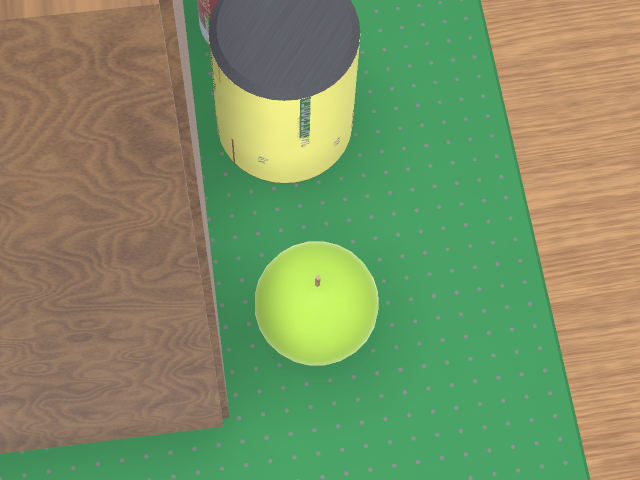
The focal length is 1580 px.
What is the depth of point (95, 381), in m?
0.702
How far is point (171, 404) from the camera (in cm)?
75.4
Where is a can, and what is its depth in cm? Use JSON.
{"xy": [284, 84], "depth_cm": 75.3}
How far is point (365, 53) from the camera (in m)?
0.884
